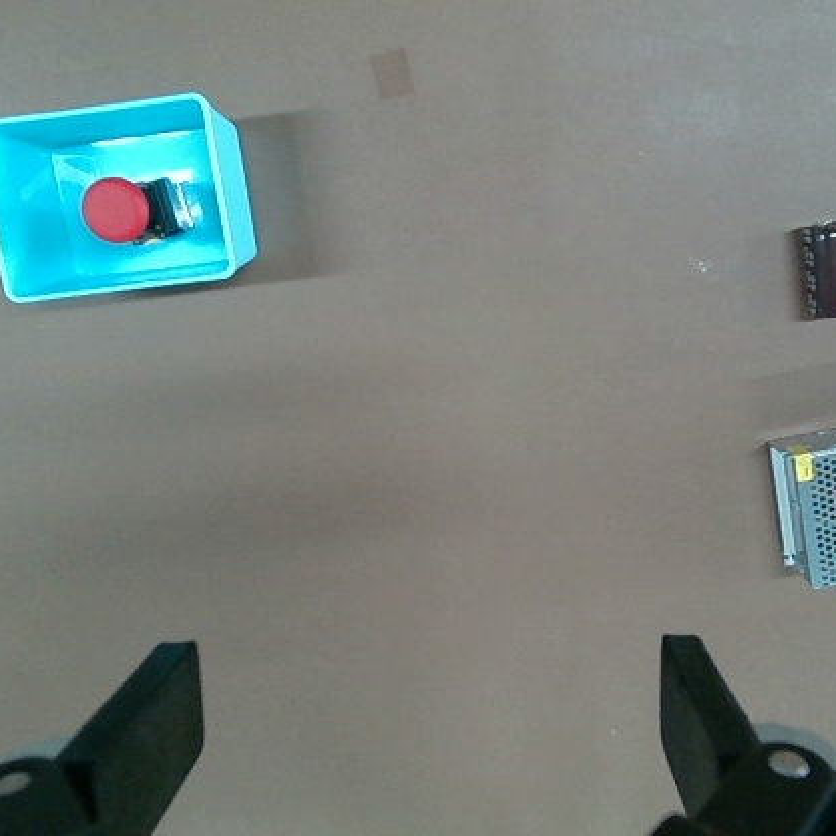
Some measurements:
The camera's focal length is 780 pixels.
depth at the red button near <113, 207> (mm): 455
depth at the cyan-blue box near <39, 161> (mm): 508
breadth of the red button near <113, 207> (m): 0.04
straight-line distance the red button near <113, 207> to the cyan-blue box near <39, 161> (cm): 10
